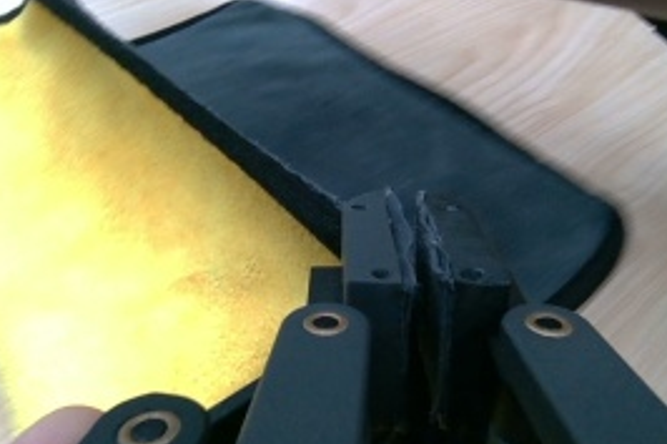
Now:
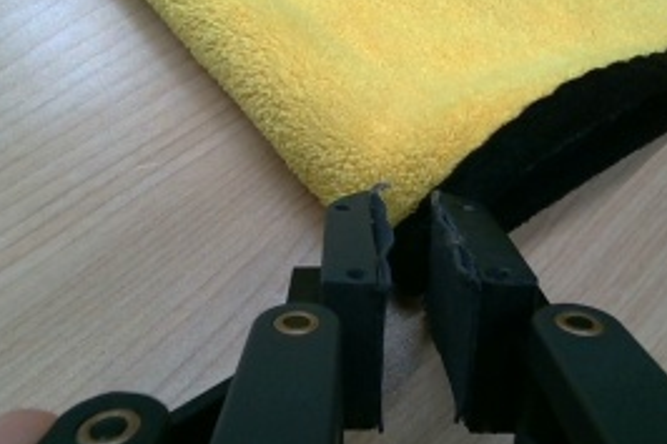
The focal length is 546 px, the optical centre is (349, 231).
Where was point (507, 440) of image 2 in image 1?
on the gripper
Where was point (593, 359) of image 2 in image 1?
on the gripper
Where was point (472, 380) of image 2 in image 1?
on the gripper
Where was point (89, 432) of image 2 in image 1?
on the gripper
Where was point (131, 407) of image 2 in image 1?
on the gripper
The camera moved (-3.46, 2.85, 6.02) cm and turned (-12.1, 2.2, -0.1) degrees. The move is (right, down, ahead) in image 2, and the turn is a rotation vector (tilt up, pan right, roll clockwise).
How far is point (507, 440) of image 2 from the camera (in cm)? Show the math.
Same point in image 1: it moves with the camera, so can't triangulate
Depth by eye ≈ 10.2 cm
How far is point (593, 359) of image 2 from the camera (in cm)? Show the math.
Same point in image 1: it moves with the camera, so can't triangulate
Depth by eye ≈ 6.5 cm
